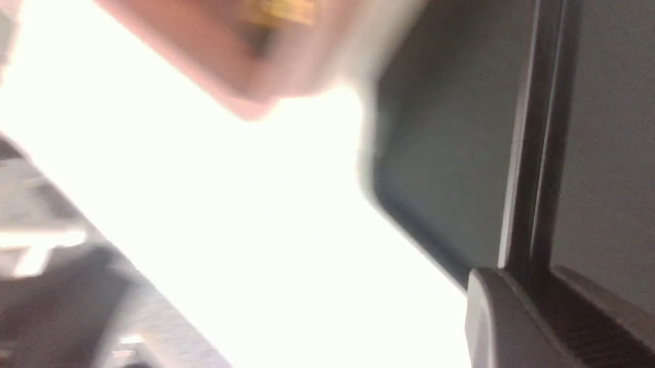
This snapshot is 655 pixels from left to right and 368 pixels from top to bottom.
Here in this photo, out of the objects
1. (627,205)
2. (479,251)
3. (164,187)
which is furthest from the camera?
(164,187)

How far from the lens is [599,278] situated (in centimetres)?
27.1

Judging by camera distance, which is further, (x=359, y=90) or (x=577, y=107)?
(x=359, y=90)

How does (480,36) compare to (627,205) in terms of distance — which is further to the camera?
(480,36)

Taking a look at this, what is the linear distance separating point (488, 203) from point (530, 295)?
21.6 cm

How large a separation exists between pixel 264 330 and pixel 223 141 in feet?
0.599

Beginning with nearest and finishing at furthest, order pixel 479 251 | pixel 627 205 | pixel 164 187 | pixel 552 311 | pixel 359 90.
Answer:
pixel 552 311 < pixel 627 205 < pixel 479 251 < pixel 359 90 < pixel 164 187

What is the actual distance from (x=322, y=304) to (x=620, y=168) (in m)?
0.231

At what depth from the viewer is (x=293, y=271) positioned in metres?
0.396

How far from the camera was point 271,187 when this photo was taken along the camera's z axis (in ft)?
1.368

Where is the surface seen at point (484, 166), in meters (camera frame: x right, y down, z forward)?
(0.099, -0.017, 0.311)

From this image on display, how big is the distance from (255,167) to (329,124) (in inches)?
3.48

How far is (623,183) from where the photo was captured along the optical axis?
0.886 feet

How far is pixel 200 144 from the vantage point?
462mm

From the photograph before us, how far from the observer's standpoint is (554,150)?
104 millimetres

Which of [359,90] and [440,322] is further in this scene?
[359,90]

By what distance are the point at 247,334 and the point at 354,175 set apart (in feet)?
0.571

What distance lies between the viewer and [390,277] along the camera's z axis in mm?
347

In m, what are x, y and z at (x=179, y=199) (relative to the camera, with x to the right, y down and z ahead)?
(-0.161, 0.007, 0.474)

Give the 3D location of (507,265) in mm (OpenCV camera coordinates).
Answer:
(40, 17, 110)

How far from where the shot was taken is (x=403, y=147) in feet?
1.129

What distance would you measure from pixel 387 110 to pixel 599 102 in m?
0.140

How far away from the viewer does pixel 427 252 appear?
0.332 metres
